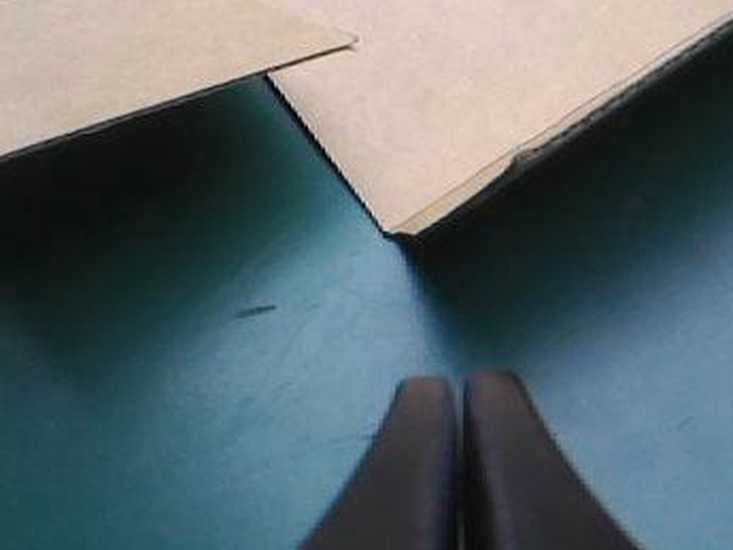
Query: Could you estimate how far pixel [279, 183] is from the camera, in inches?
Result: Roughly 10 inches
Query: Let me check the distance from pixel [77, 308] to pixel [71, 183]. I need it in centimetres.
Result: Roughly 3 centimetres
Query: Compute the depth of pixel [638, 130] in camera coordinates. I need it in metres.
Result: Roughly 0.27 metres
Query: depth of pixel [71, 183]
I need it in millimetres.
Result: Roughly 267 millimetres
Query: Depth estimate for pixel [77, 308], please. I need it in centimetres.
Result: Roughly 26 centimetres
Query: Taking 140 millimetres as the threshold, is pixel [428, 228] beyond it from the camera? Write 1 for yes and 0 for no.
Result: 1
